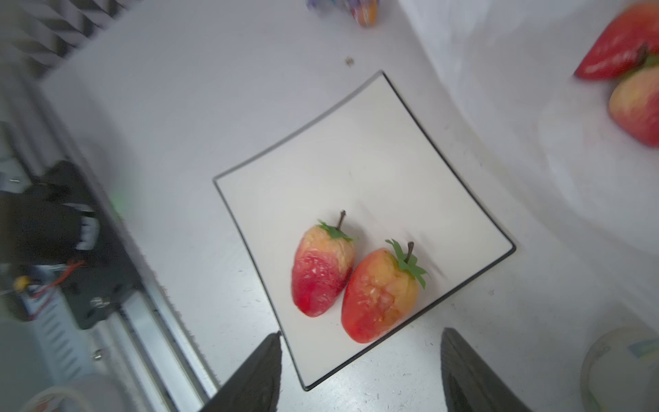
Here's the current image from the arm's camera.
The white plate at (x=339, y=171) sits 25 centimeters from the camera.
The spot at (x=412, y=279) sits 19 centimeters from the camera.
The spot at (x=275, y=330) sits 22 centimeters from the camera.
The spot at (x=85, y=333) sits 23 centimeters from the camera.
